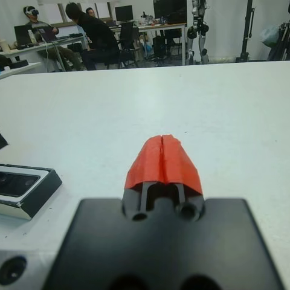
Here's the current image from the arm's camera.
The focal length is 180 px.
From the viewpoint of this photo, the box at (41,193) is 18.6 centimeters away.
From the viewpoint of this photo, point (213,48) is 314.3 centimeters away.
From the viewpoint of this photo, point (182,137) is 25.9 centimeters away.
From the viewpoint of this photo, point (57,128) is 34.4 centimeters away.
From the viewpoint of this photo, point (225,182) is 17.5 centimeters away.
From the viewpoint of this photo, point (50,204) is 18.7 centimeters away.
